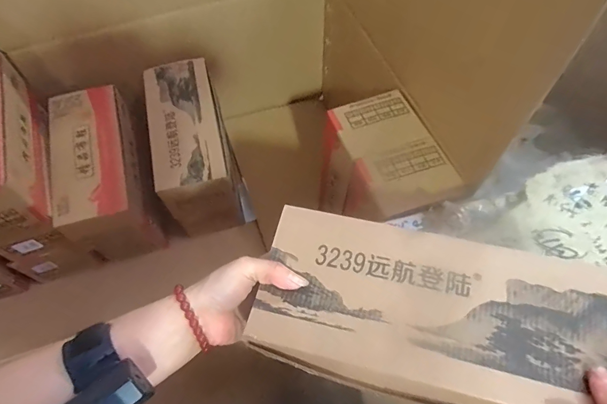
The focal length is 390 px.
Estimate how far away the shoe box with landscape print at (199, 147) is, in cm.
80.0
